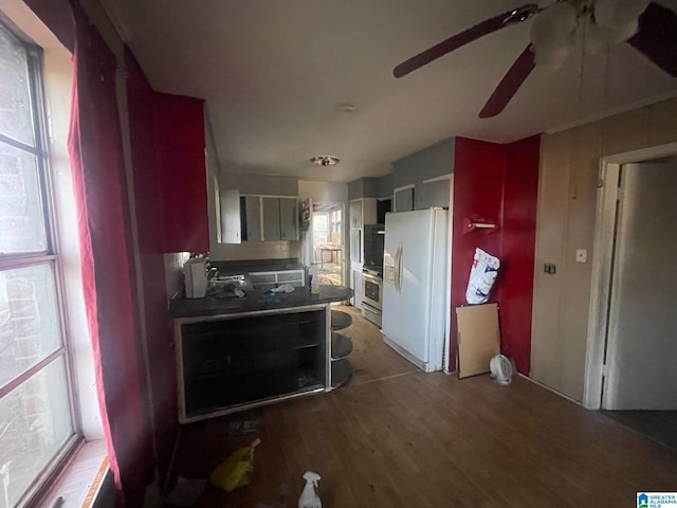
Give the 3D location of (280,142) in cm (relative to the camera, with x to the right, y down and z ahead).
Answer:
(-60, -115, 289)

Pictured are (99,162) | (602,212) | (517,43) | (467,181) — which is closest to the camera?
(99,162)

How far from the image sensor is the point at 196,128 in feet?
6.29

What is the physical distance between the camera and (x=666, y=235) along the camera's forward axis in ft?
6.97

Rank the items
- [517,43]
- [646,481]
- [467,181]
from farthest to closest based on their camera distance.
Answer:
[467,181], [646,481], [517,43]

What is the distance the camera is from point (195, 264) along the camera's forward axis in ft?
7.57

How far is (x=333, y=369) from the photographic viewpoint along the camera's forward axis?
2826mm

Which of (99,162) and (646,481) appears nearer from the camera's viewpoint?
(99,162)

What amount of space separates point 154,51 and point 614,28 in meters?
1.87

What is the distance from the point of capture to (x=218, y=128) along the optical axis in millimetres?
2488

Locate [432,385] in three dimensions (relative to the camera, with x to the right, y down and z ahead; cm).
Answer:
(89, 125, 265)

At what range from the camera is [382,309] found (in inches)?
150

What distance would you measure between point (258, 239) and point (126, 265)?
3.47m

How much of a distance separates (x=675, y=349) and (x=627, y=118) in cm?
184

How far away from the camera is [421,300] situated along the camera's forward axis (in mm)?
2914

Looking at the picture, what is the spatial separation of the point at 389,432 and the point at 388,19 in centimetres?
245

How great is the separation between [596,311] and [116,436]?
10.4 feet

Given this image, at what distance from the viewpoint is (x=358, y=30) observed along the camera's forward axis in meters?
1.25

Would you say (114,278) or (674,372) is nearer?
(114,278)

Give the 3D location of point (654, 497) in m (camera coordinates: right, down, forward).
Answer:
(1.72, 1.33, 1.52)

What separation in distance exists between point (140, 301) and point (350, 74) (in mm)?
1643

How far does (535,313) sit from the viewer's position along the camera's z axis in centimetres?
270

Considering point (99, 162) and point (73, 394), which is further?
point (73, 394)
